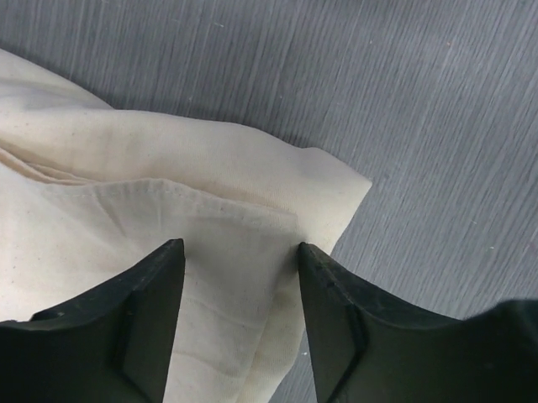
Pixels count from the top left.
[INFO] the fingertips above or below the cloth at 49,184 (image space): below
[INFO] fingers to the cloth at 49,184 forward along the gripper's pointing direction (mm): 12
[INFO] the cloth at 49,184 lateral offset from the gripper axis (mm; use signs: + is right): -73
